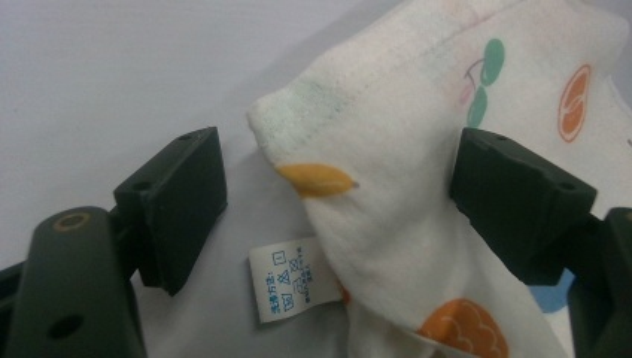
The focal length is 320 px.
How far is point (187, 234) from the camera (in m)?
0.07
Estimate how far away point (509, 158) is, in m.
0.07
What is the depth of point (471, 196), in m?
0.08
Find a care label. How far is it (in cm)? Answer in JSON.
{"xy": [292, 288], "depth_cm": 9.4}
